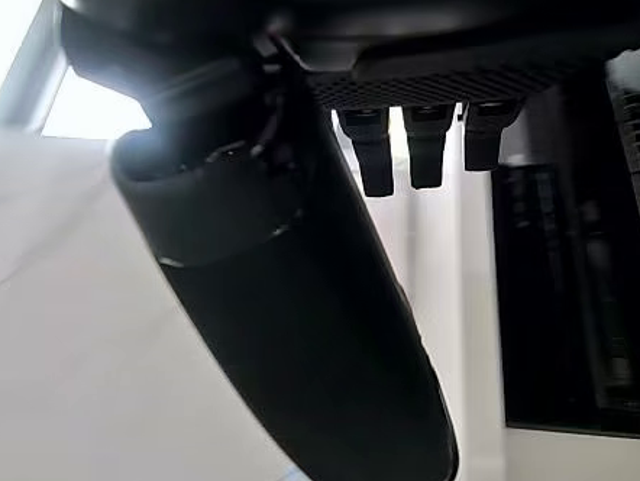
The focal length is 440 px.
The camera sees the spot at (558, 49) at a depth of five centimetres.
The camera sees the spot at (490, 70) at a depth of six centimetres.
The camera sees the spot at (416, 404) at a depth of seven centimetres.
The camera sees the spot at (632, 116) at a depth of fifty centimetres.
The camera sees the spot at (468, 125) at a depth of fourteen centimetres.
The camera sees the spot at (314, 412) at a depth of seven centimetres.
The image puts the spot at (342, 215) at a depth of six centimetres.
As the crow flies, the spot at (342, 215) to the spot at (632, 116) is sixty-one centimetres.
